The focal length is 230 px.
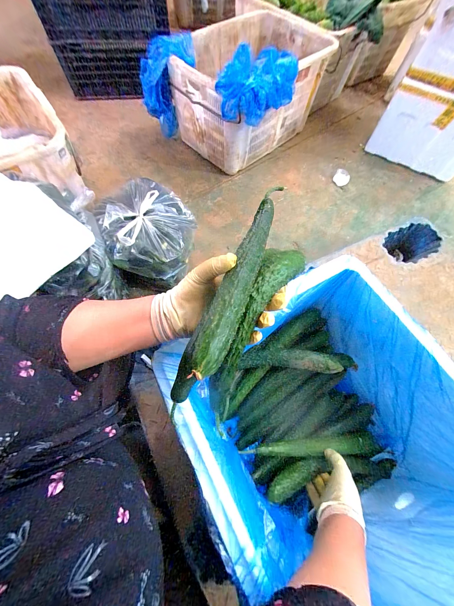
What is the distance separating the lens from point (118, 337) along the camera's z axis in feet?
0.939

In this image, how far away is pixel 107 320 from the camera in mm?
288

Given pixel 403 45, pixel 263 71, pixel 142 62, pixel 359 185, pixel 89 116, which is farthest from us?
pixel 403 45

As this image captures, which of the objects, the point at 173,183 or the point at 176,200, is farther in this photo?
the point at 173,183

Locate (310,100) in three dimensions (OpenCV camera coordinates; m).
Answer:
(0.414, -1.008, 1.148)

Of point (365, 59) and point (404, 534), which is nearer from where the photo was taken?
point (404, 534)

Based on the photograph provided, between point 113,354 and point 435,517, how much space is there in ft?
1.867

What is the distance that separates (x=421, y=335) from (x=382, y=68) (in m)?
2.201

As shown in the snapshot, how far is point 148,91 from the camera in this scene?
38.92 inches

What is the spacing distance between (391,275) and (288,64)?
834 millimetres

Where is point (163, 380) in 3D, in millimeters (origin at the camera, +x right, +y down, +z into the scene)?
(-88, 109, 322)

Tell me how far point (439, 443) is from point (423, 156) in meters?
1.383

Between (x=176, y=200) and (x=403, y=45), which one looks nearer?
(x=176, y=200)

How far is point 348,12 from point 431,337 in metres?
1.521

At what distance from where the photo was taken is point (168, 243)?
0.739m

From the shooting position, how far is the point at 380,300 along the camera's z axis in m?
0.398

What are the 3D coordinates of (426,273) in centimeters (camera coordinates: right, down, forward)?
(68.9, -10.3, 79.6)

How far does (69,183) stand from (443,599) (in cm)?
114.6

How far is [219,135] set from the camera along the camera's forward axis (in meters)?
0.948

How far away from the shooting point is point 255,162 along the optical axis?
1156 mm

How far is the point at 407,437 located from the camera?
0.466 metres

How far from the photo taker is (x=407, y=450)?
0.478 meters

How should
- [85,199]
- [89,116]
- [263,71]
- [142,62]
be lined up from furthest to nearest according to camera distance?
[89,116] > [142,62] > [263,71] > [85,199]
